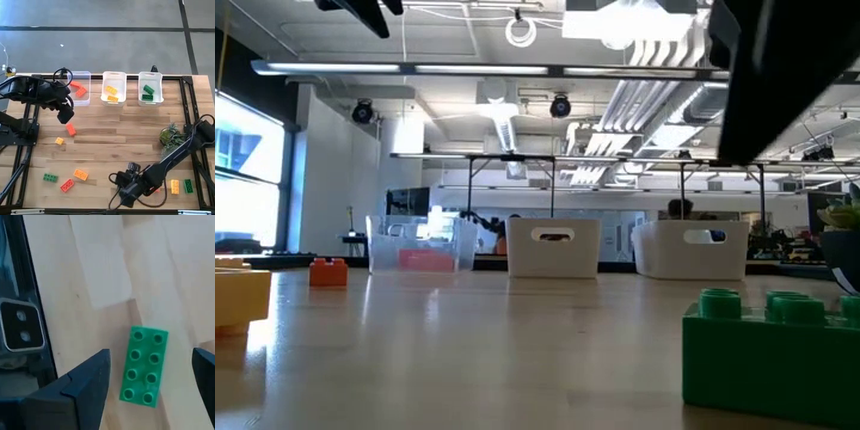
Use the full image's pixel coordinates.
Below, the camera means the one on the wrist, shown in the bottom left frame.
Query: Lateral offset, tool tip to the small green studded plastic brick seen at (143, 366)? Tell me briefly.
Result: Roughly 0.4 centimeters to the left.
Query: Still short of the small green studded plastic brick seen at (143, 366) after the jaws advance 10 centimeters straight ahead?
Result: no
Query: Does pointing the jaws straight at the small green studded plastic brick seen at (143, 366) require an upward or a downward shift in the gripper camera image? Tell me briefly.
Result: Looks like down.
